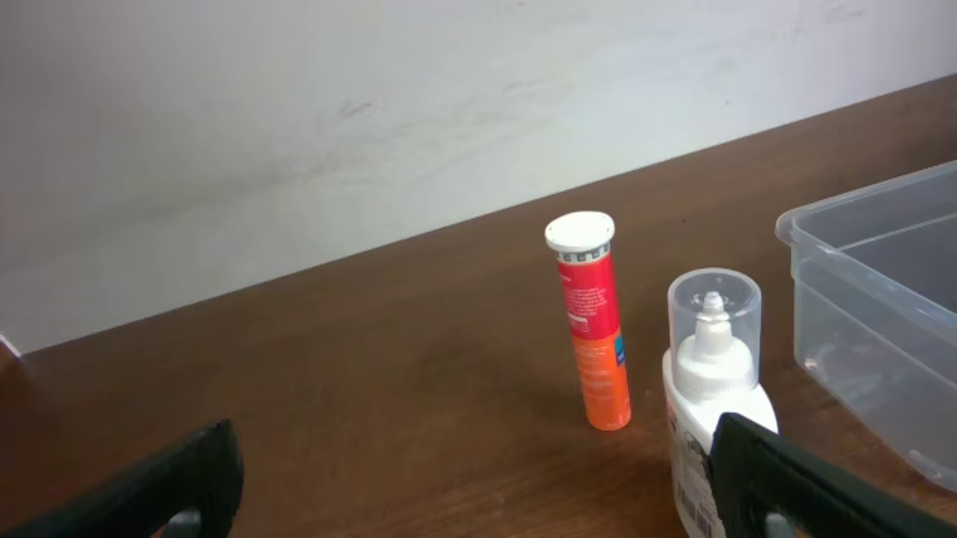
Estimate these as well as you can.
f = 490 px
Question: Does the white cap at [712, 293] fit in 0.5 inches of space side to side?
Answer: No.

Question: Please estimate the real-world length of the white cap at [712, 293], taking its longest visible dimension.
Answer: Roughly 1.9 inches at its longest.

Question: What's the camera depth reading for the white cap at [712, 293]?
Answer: About 6.6 inches from the camera.

